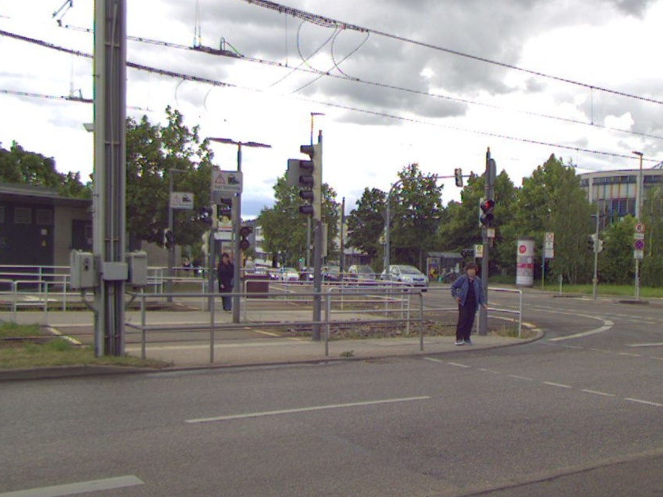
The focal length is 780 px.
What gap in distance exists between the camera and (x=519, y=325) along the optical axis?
17.8 meters

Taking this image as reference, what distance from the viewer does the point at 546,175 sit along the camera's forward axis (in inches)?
2932

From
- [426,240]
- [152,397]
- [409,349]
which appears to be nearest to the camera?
[152,397]

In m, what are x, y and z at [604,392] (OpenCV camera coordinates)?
(3.23, 1.63, 9.07)

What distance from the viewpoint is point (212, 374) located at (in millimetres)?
9908

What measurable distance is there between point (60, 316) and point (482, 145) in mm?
9759

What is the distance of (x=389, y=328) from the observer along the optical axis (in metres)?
16.7

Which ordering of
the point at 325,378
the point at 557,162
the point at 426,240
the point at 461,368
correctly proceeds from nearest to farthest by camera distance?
the point at 325,378 < the point at 461,368 < the point at 557,162 < the point at 426,240

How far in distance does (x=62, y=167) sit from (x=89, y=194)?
64601 millimetres

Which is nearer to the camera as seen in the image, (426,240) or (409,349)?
(409,349)

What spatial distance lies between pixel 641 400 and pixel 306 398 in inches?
146

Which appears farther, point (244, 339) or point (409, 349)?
point (244, 339)

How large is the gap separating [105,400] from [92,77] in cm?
505

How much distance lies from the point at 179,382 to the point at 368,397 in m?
2.48

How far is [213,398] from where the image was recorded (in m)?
8.23

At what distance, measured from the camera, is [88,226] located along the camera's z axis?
444 inches

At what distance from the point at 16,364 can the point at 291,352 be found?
3975 mm

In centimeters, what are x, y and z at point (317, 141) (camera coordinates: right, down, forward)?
(-27, -198, 1513)

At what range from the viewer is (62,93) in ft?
71.2

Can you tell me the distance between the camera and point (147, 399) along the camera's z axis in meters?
8.18

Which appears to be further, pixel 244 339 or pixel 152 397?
pixel 244 339

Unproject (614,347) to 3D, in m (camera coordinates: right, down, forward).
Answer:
(5.18, 1.74, 14.03)

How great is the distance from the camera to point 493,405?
26.5 feet
